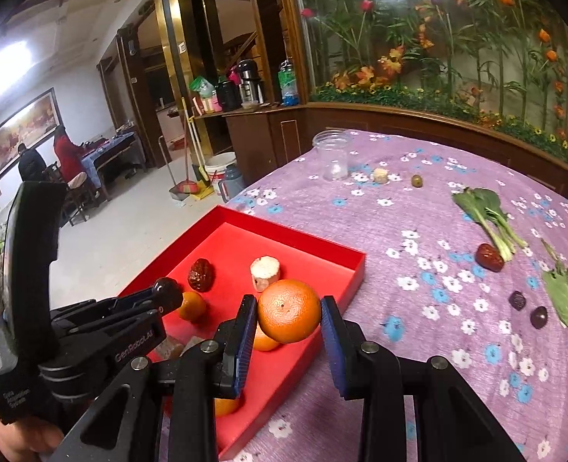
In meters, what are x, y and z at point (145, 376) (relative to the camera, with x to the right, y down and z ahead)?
(-0.044, 0.045, 0.055)

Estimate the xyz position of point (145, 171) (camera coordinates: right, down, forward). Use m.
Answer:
(-2.296, -0.999, 3.337)

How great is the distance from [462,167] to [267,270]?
1.790ft

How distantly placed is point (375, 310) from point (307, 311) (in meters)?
0.153

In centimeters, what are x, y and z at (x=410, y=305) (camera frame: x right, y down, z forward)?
(13.7, 7.9, 22.0)

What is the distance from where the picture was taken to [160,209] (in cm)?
216.0

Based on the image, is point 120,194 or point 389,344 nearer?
point 389,344

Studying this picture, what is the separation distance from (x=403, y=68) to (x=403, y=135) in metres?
0.401

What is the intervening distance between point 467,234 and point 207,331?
0.381m

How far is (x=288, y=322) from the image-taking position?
103 millimetres

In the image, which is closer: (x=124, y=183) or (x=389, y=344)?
(x=389, y=344)

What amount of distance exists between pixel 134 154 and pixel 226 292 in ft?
13.359

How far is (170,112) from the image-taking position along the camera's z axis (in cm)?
375.1

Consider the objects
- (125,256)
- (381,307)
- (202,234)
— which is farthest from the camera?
(125,256)

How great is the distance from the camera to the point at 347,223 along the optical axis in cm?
34.3

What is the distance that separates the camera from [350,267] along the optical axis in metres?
0.250

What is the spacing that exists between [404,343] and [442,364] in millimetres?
160

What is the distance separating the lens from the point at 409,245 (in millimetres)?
287

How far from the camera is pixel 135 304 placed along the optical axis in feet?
0.523

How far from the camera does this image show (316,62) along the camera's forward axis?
47.97 inches

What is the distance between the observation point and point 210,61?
1.695 m

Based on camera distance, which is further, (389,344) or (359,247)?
(359,247)

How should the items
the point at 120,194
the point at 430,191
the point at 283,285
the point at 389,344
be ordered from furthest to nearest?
1. the point at 120,194
2. the point at 430,191
3. the point at 389,344
4. the point at 283,285
